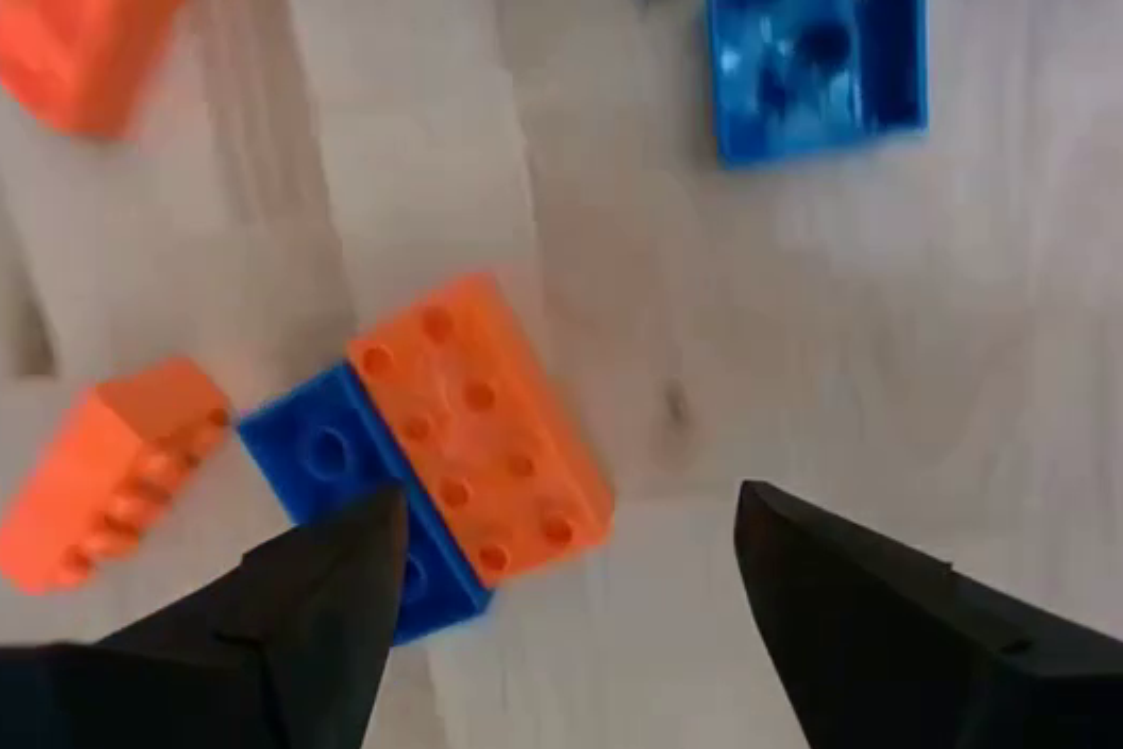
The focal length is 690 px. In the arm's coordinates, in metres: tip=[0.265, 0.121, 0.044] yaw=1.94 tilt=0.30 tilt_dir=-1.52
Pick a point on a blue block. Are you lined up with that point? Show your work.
Blue block: pixel (326, 458)
Spot straight below the gripper: (627, 410)
Gap right in the picture: about -0.062 m
Gap up in the picture: about -0.009 m
Picture right, in the arm's axes = (cos(yaw), sin(yaw)) = (cos(1.94), sin(1.94)) = (-0.361, 0.933)
Picture up, in the arm's axes = (-sin(yaw), cos(yaw)) = (-0.933, -0.361)
Move = gap right * picture right + gap up * picture up = -0.062 * (-0.361, 0.933) + (-0.009) * (-0.933, -0.361) = (0.031, -0.055) m
Goal = tip + move = (0.265, 0.121) + (0.031, -0.055) = (0.296, 0.066) m
Length of the move = sqrt(0.031^2 + (-0.055)^2) = 0.063 m
Lined up (within 0.02 m)? 0.063 >= 0.02, so no
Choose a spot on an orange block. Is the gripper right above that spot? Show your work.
Orange block: pixel (481, 424)
Spot straight below the gripper: (627, 410)
Gap right in the picture: about -0.027 m
Gap up in the picture: about 0.001 m
Picture right, in the arm's axes = (cos(yaw), sin(yaw)) = (cos(1.94), sin(1.94)) = (-0.361, 0.933)
Picture up, in the arm's axes = (-sin(yaw), cos(yaw)) = (-0.933, -0.361)
Move = gap right * picture right + gap up * picture up = -0.027 * (-0.361, 0.933) + 0.001 * (-0.933, -0.361) = (0.009, -0.026) m
Goal = tip + move = (0.265, 0.121) + (0.009, -0.026) = (0.274, 0.095) m
Length of the move = sqrt(0.009^2 + (-0.026)^2) = 0.028 m
Lined up (within 0.02 m)? 0.028 >= 0.02, so no
